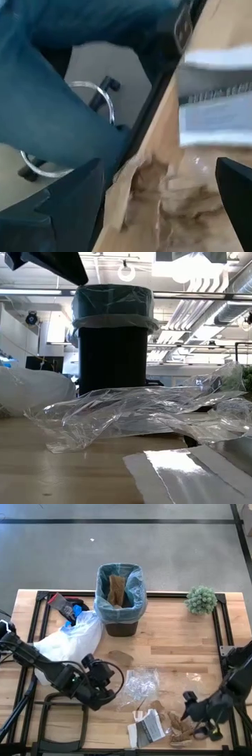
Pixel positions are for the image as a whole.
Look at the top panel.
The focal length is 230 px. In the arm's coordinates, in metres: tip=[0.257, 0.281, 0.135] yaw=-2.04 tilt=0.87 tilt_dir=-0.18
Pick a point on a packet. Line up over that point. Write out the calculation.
Packet: at (237, 117)
Spot straight below the gripper: (196, 209)
Offset right in the picture ≈ 0.053 m
Offset up in the picture ≈ 0.088 m
Picture right, in the arm's axes = (cos(yaw), sin(yaw)) = (cos(-2.04), sin(-2.04)) = (-0.452, -0.892)
Picture up, in the arm's axes = (-sin(yaw), cos(yaw)) = (0.892, -0.452)
Move = offset right × picture right + offset up × picture up = 0.053 × (-0.452, -0.892) + 0.088 × (0.892, -0.452) = (0.055, -0.087) m
New position = tip + move = (0.257, 0.281) + (0.055, -0.087) = (0.312, 0.194) m
Distance to move = √(0.055² + (-0.087)²) = 0.103 m
Lined up before the move (within 0.02 m)? 0.103 ≥ 0.02, so no
